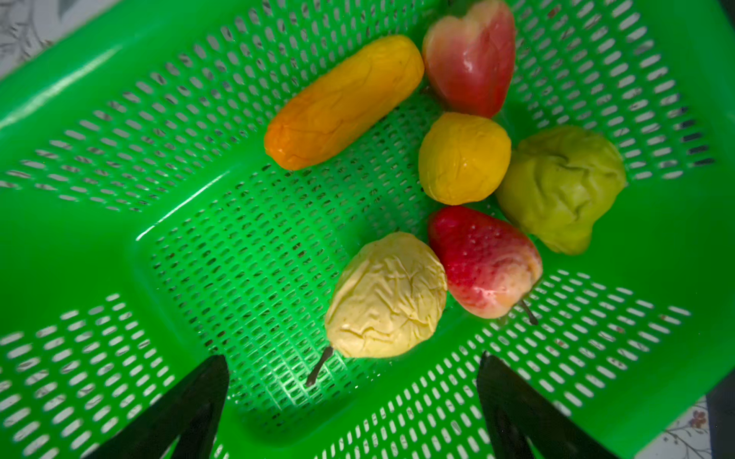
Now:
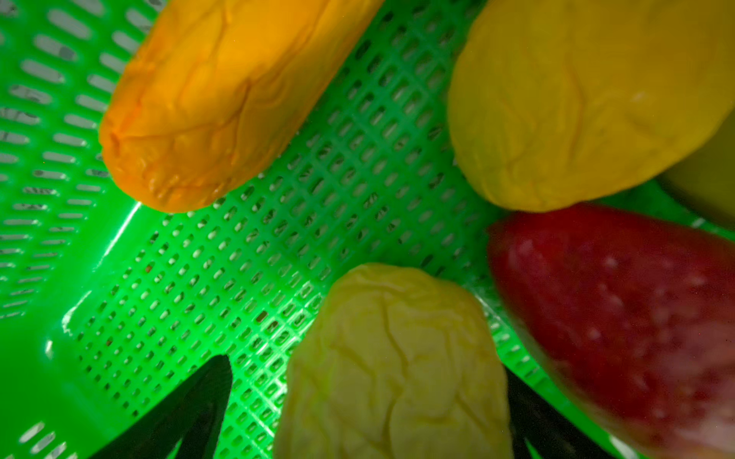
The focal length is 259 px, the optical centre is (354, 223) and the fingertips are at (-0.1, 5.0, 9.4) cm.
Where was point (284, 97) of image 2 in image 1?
[352, 130]
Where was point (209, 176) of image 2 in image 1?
[308, 154]
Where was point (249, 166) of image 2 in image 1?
[323, 156]
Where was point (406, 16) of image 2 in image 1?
[405, 110]
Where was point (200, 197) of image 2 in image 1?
[299, 163]
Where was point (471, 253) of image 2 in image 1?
[419, 230]
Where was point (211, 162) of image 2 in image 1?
[313, 148]
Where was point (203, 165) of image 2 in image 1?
[309, 148]
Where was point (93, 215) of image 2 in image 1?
[207, 167]
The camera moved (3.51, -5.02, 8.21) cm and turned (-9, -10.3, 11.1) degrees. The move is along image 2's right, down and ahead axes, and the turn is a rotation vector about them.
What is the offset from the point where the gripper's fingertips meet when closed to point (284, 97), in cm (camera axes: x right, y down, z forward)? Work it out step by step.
Same point in image 1: (352, 130)
Lens distortion: small
Without the rotation = (352, 130) rotated by (9, 10.3, -11.1) degrees = (377, 78)
Shift in x = 377 - 284 = 93 px
Pixels from centre = 377 - 354 = 23 px
Depth = (focal length × move right - pixels from centre × move ahead) / shift = (259 × 3.51 - 23 × 8.21) / 93 = (909.09 - 188.83) / 93 = 720.26 / 93 = 7.7 cm
Right of the camera ≈ -2.1 cm
Down from the camera ≈ -3.5 cm
From the fingertips = (right, down, depth) - fingertips = (-2.1, -3.5, 7.7) - (-0.1, 5.0, 9.4) = (-2.0, -8.5, -1.7) cm
If I closed now, would that point be between the fingertips? no
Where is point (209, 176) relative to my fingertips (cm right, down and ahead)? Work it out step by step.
Same point in image 1: (308, 154)
Lens distortion: small
Without the rotation = (308, 154) rotated by (9, 10.3, -11.1) degrees = (337, 116)
Shift in x = 337 - 209 = 128 px
Pixels from centre = 337 - 354 = -17 px
Depth = (focal length × move right - pixels from centre × move ahead) / shift = (259 × 3.51 - (-17) × 8.21) / 128 = (909.09 - (-139.57)) / 128 = 1048.66 / 128 = 8.2 cm
Right of the camera = (x - centre x) × depth / focal length = (209 - 354) × 8.2 / 259 = -4.6 cm
Down from the camera = (y - centre y) × depth / focal length = (176 - 223) × 8.2 / 259 = -1.5 cm
From the fingertips = (right, down, depth) - fingertips = (-4.6, -1.5, 8.2) - (-0.1, 5.0, 9.4) = (-4.5, -6.5, -1.2) cm
If I closed now, would that point be between the fingertips? no
